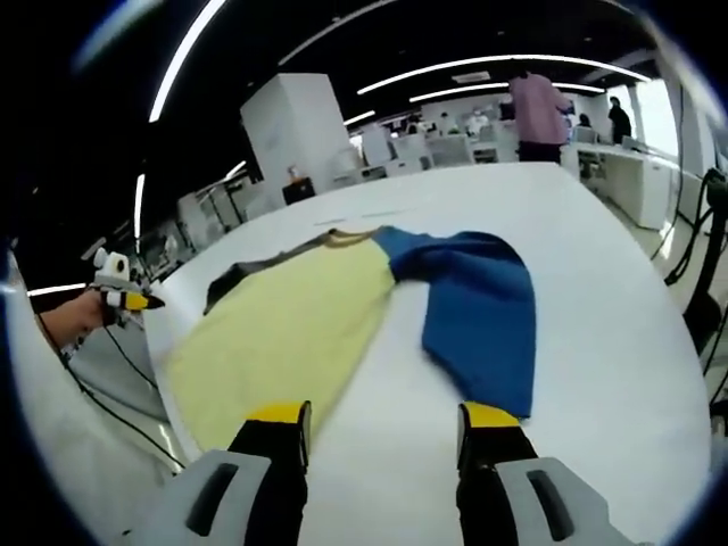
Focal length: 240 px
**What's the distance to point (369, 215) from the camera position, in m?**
0.572 meters

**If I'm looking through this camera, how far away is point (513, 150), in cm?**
163.6 centimeters

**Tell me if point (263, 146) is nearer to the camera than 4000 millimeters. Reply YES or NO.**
YES

